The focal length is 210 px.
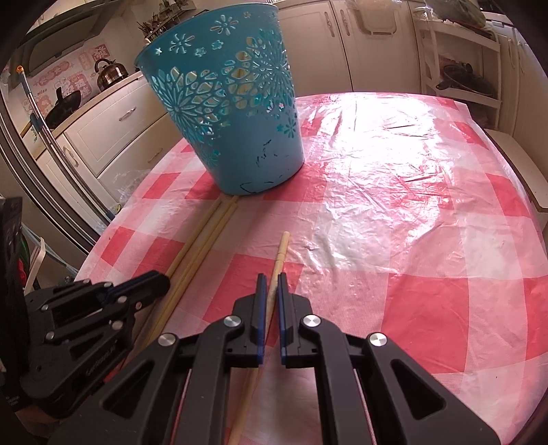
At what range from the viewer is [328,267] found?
129 millimetres

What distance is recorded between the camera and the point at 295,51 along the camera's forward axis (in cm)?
76.8

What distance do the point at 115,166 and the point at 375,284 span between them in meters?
1.256

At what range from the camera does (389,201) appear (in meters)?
0.145

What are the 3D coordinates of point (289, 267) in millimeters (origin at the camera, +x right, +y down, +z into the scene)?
(10, 25, 139)

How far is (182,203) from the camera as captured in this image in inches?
9.22

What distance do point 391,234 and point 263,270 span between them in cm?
9.2

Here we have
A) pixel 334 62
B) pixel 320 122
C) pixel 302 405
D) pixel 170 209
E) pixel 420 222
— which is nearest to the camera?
pixel 302 405

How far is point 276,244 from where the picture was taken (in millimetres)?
154

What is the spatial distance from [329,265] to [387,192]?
0.259ft

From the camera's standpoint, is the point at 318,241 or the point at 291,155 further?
the point at 291,155

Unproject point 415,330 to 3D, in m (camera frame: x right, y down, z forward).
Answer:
(0.075, 0.054, 0.084)

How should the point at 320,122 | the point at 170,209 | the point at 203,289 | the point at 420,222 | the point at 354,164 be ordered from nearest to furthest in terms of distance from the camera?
the point at 420,222, the point at 203,289, the point at 354,164, the point at 170,209, the point at 320,122

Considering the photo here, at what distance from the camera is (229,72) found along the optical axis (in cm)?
11.2

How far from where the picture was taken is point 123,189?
86.1 cm

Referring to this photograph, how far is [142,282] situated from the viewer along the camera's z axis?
0.133 metres

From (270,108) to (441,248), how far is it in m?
0.161

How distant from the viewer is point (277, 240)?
157 millimetres

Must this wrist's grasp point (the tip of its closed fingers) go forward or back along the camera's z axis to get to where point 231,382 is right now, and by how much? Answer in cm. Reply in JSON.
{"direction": "back", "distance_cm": 3.2}

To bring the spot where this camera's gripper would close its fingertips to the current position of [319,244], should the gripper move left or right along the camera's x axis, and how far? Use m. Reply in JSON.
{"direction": "right", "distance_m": 0.030}

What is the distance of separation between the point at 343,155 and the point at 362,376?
19.4 cm

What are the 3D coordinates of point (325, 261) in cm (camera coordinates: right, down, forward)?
(3.3, 2.1, 13.3)

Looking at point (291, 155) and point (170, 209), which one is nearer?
point (291, 155)

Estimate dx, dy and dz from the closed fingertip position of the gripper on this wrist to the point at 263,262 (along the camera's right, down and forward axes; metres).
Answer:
(-0.008, -0.013, 0.018)

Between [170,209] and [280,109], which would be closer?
[280,109]

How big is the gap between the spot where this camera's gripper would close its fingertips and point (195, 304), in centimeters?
6.3

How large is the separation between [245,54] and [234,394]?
21.6 centimetres
